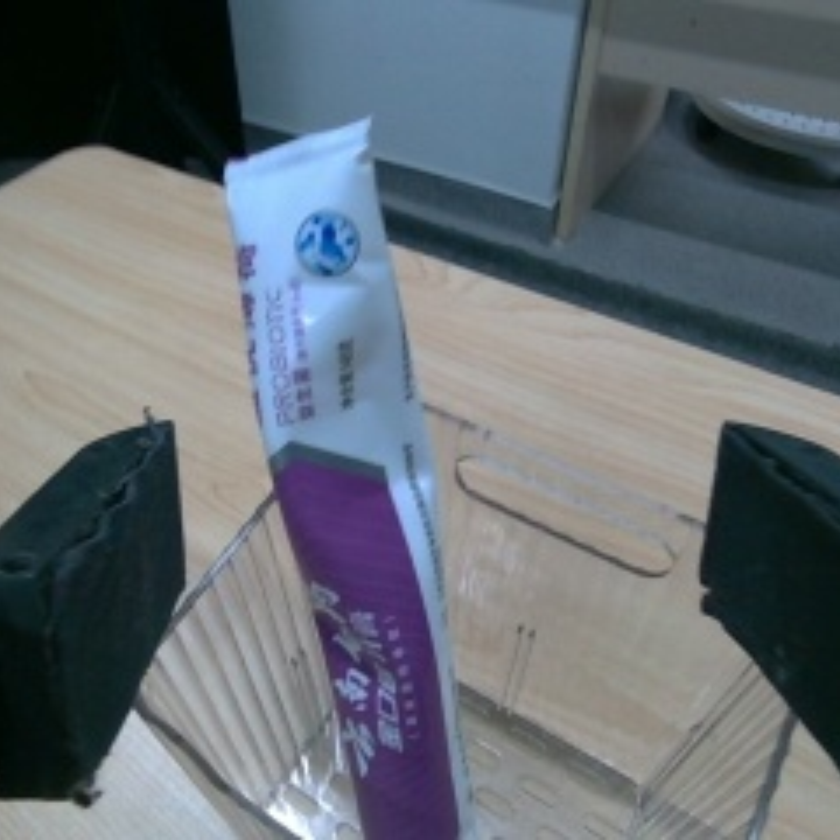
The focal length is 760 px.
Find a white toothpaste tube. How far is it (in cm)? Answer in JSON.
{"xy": [337, 397], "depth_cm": 16.1}
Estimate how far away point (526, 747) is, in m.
0.24
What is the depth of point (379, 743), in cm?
18.1
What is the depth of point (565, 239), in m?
1.43
